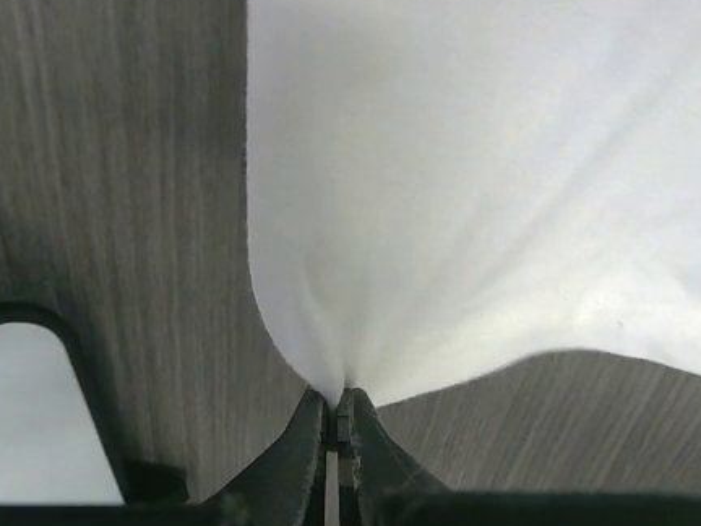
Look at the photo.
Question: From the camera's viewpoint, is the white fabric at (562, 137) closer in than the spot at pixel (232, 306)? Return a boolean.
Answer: True

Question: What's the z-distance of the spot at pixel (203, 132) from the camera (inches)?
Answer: 7.7 inches.

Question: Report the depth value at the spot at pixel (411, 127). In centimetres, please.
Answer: 18.1 centimetres.

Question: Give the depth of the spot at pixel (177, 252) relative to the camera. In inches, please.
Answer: 8.7 inches.

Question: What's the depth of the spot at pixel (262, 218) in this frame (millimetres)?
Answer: 205 millimetres.

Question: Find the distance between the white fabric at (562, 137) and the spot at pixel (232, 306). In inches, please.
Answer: 4.9 inches.

